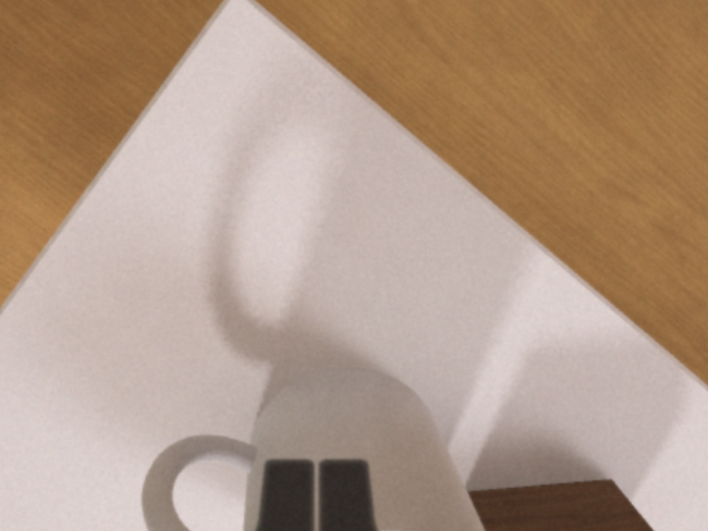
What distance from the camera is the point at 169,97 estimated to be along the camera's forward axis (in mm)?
249

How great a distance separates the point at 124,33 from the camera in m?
0.86

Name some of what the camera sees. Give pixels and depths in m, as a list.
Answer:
- mug (400, 491): 0.203 m

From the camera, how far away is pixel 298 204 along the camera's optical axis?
26.5 cm

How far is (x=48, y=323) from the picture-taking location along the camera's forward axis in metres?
0.27

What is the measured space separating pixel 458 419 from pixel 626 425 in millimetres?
74

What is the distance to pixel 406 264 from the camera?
10.86 inches

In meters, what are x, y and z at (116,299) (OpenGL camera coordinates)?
(-0.093, -0.013, -0.267)

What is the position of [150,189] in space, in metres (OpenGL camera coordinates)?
(-0.076, 0.029, -0.257)

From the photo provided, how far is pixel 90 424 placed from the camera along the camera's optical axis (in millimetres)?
280

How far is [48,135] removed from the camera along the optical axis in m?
0.88

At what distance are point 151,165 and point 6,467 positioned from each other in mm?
143

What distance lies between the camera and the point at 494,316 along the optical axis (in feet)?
0.94

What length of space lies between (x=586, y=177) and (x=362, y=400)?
0.81 m
